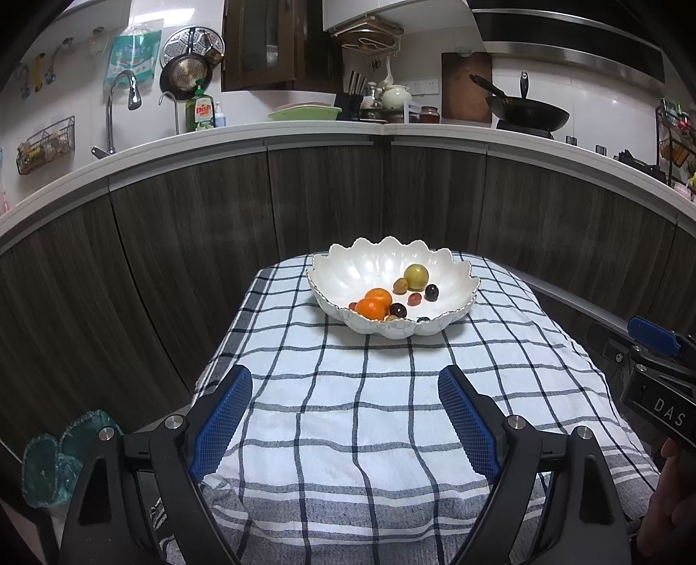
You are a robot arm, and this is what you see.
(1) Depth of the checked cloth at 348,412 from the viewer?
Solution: 27.1 centimeters.
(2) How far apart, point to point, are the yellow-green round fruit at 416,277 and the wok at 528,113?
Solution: 70.7 centimeters.
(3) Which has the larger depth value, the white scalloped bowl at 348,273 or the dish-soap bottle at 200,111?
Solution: The dish-soap bottle.
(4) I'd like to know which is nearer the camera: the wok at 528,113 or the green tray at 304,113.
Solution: The wok.
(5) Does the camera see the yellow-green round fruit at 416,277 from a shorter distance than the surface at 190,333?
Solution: Yes.
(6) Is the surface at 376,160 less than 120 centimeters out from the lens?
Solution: Yes.
